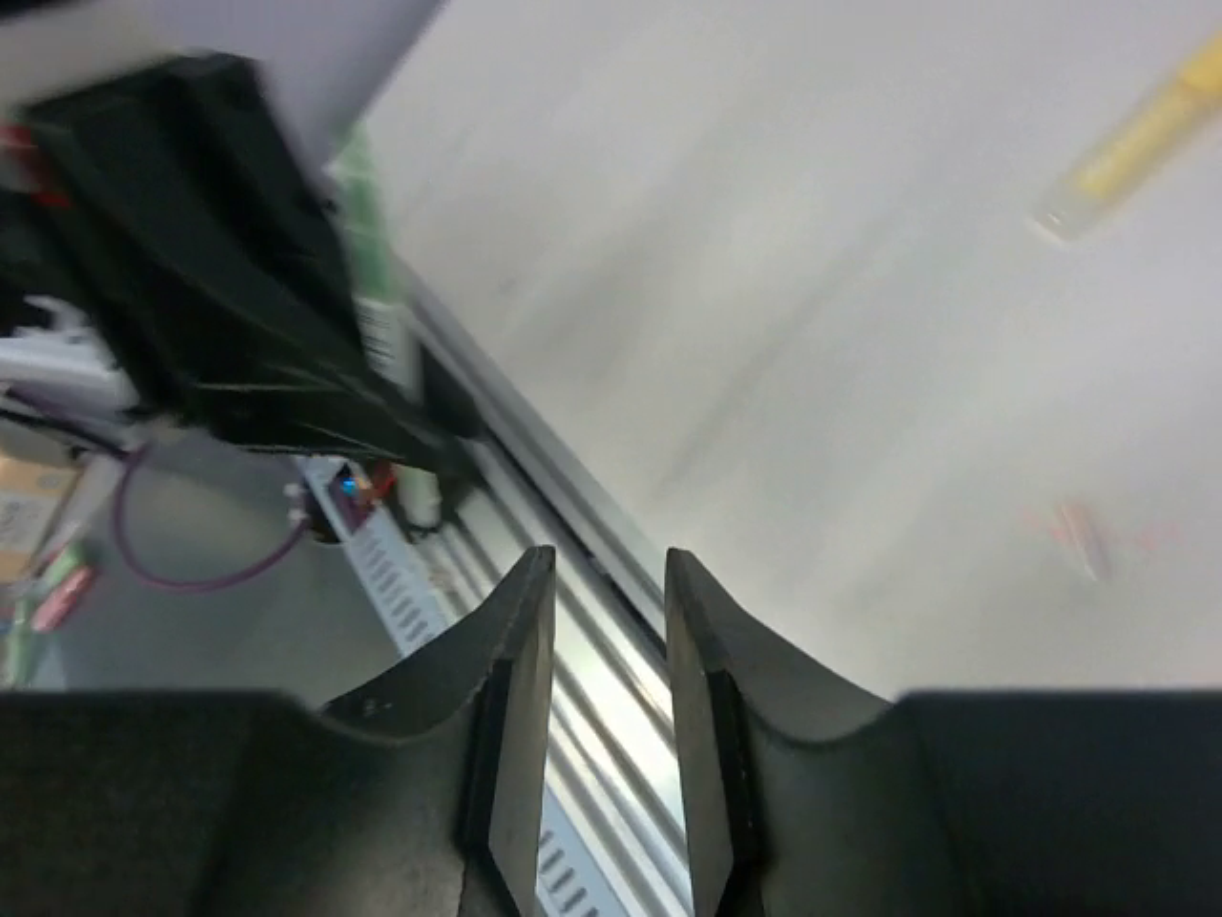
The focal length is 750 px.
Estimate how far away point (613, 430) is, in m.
0.430
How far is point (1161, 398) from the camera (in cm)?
29.8
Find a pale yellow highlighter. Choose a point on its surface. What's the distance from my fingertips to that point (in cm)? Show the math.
Where the fingertips would meet: at (609, 564), depth ≈ 14.9 cm
Pale yellow highlighter: at (1186, 100), depth ≈ 31.7 cm
Ahead = object depth - fingertip depth = 31.7 - 14.9 = 16.8 cm
Right of the fingertips ≈ 24.5 cm
Down from the fingertips ≈ -17.6 cm
Total distance = sqrt(ahead^2 + right^2 + down^2) = sqrt(16.8^2 + 24.5^2 + (-17.6)^2) = 34.5 cm
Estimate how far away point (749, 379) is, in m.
0.394
